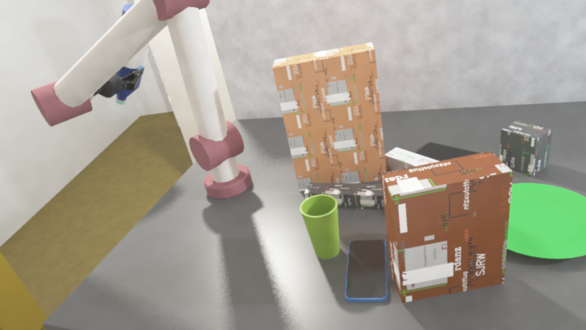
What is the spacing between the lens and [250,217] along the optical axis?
0.934m

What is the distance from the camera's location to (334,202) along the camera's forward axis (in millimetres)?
746

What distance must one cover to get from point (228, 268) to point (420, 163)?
0.473m

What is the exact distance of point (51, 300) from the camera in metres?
2.115

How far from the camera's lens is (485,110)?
45.70 inches

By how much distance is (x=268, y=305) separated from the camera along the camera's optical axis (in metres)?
0.700

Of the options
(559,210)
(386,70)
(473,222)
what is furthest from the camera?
(386,70)

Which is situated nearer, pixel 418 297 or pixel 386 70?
pixel 418 297

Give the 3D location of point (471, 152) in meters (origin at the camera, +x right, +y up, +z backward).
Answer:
(0.421, 0.029, -0.973)

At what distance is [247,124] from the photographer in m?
1.407

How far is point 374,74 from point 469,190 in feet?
1.188

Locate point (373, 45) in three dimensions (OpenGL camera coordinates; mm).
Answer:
(238, 352, -1216)

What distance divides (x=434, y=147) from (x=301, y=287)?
20.54 inches

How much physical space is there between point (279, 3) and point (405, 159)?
626mm

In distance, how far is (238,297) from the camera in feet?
2.391

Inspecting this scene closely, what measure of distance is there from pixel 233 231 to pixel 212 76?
0.340 m

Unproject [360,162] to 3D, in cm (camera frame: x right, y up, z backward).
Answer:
(15.3, 0.5, -93.9)

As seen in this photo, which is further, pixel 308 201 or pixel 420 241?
pixel 308 201

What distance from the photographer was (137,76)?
116.5cm

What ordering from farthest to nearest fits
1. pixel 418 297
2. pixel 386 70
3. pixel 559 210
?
pixel 386 70 → pixel 559 210 → pixel 418 297

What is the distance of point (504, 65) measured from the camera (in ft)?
3.737

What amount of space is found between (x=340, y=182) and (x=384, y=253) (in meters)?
0.261
